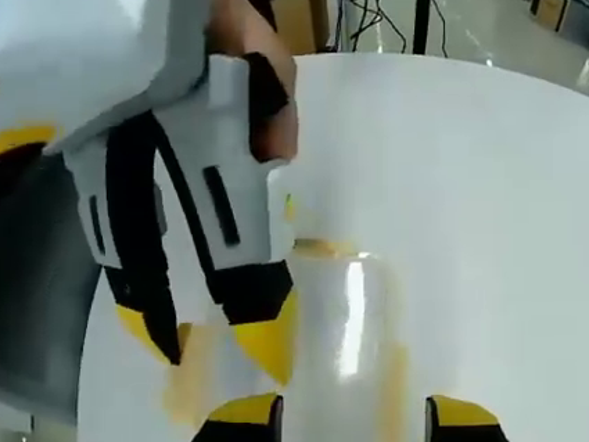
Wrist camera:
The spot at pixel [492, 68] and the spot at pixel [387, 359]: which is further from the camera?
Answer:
spot at pixel [492, 68]
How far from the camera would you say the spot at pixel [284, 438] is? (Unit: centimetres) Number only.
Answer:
17.7
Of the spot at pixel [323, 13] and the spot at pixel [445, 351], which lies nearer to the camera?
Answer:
spot at pixel [445, 351]
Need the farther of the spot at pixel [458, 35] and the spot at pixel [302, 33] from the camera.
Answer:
spot at pixel [458, 35]
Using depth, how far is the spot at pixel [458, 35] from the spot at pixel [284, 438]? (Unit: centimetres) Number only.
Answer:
317.4
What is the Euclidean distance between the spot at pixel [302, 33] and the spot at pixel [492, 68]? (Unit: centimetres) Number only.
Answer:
146.7
